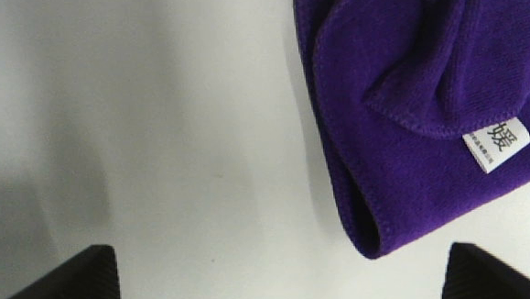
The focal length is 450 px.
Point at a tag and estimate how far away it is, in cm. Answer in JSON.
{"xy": [496, 141], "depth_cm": 22.1}
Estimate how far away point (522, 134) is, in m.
0.227
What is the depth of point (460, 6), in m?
0.200
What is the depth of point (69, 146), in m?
0.163
